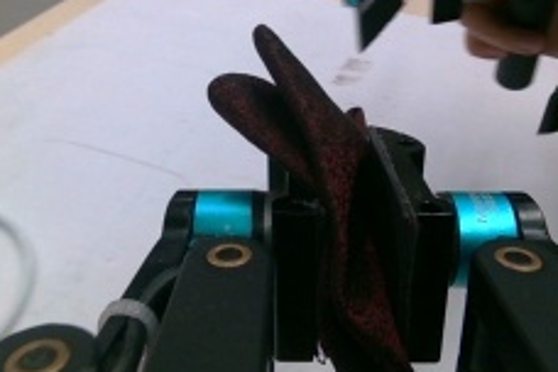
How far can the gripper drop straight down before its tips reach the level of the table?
18.0 cm
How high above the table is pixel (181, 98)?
0.0 cm
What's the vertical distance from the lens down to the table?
25.8 cm
